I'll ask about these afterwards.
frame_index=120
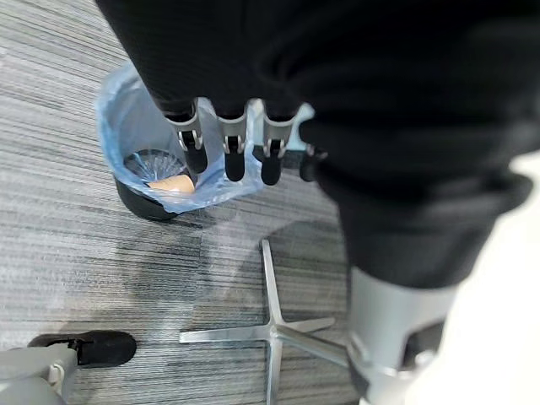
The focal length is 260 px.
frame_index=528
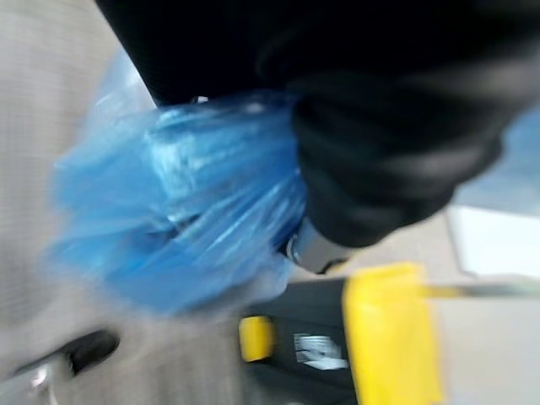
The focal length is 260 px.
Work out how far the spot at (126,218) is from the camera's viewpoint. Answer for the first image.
Approximately 21.8 in.

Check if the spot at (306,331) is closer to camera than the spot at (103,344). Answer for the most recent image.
No.

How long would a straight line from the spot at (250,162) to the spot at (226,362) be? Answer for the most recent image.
Approximately 26.2 in.

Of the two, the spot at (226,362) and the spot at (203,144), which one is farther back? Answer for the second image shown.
The spot at (226,362).

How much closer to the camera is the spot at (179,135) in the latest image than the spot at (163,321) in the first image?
18.7 in.

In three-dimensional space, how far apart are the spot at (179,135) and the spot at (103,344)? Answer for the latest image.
Approximately 22.1 in.

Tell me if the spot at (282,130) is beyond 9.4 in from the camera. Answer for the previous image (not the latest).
No.

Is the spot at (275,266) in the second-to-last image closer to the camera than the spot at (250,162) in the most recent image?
No.

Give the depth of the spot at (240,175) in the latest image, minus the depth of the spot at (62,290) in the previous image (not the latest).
-16.1 in.

